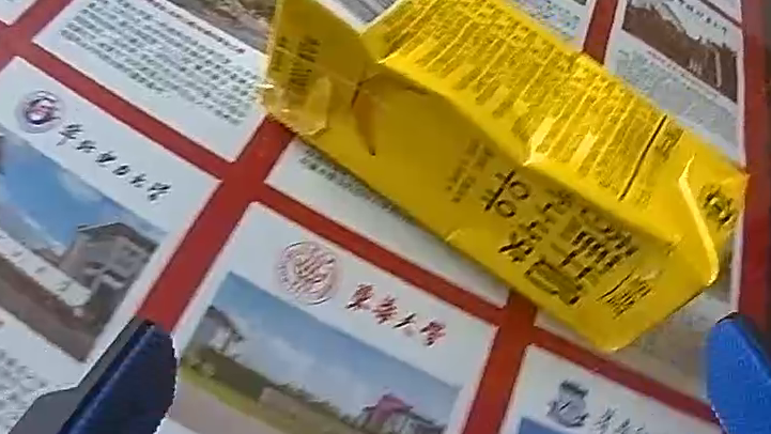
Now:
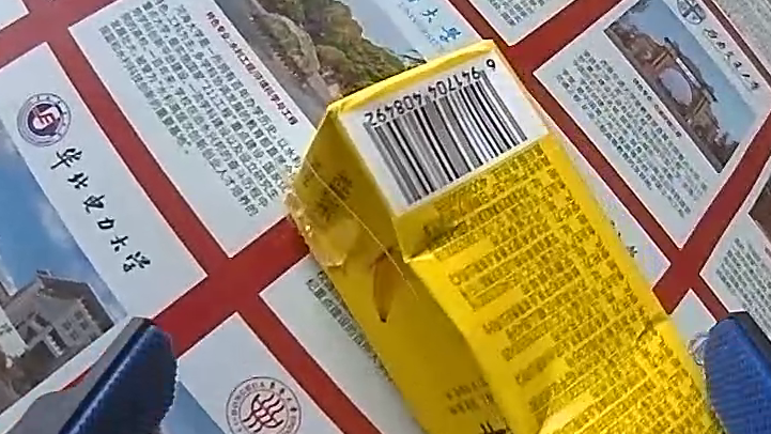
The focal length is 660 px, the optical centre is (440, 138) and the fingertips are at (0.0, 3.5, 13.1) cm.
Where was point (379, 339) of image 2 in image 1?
[376, 175]
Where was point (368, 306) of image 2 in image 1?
[357, 149]
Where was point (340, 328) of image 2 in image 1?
[340, 188]
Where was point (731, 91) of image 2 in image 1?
out of view
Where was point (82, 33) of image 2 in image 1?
[46, 40]
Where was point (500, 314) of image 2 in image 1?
[462, 78]
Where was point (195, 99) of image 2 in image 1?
[157, 58]
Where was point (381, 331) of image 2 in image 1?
[375, 166]
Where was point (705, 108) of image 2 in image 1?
out of view
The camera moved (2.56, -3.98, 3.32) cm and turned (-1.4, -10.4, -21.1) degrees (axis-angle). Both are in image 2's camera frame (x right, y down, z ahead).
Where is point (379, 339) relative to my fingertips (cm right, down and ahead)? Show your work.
Match in image 1: (376, 175)
Lens distortion: small
Without the rotation = (376, 175) rotated by (1.4, 10.4, 21.1) degrees = (487, 155)
Shift in y = 155 - 339 = -184 px
Pixels from centre = 155 - 138 = 17 px
Depth = (focal length · move down - pixels from centre · move ahead) / shift = (660 · (-3.98) - 17 · 3.32) / (-184) = (-2626.8 - 56.44) / (-184) = -2683.24 / (-184) = 14.6 cm
Right of the camera ≈ -1.4 cm
Down from the camera ≈ 4.6 cm
From the fingertips = (right, down, depth) - fingertips = (-1.4, 4.6, 14.6) - (0.0, 3.5, 13.1) = (-1.4, 1.1, 1.5) cm
Between the fingers? maybe
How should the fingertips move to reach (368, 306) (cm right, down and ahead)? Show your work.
Match in image 1: (357, 149)
Lens distortion: small
Without the rotation = (357, 149) rotated by (1.4, 10.4, 21.1) degrees = (479, 125)
Shift in y = 125 - 306 = -181 px
Pixels from centre = 125 - 138 = -13 px
Depth = (focal length · move down - pixels from centre · move ahead) / shift = (660 · (-3.98) - (-13) · 3.32) / (-181) = (-2626.8 - (-43.16)) / (-181) = -2583.64 / (-181) = 14.3 cm
Right of the camera = (x - centre x) · depth / focal length = (368 - 440) · 14.3 / 660 = -1.6 cm
Down from the camera = (y - centre y) · depth / focal length = (306 - 138) · 14.3 / 660 = 3.6 cm
From the fingertips = (right, down, depth) - fingertips = (-1.6, 3.6, 14.3) - (0.0, 3.5, 13.1) = (-1.6, 0.1, 1.2) cm
Between the fingers? maybe
